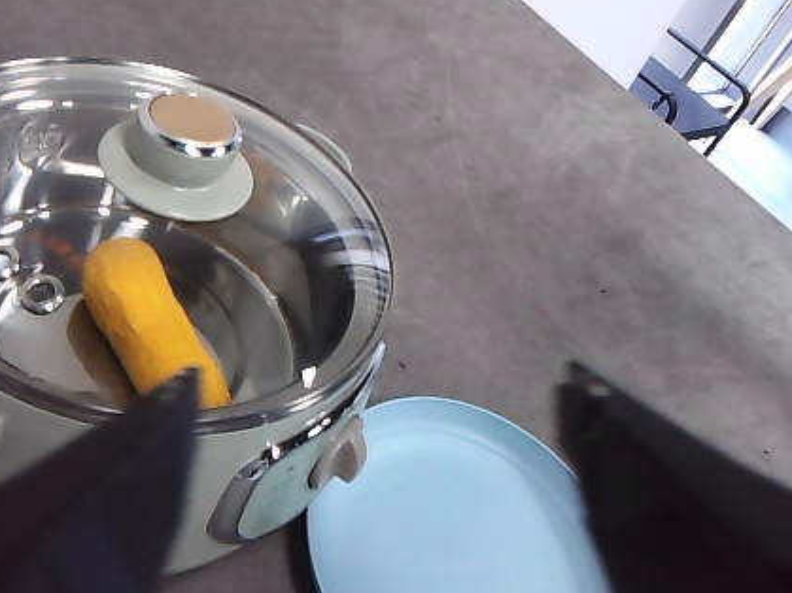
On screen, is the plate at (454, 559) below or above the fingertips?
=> below
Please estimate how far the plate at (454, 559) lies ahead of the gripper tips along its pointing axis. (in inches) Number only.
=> 11
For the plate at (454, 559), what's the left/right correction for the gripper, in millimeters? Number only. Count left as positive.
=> -40
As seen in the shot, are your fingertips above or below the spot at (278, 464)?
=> above
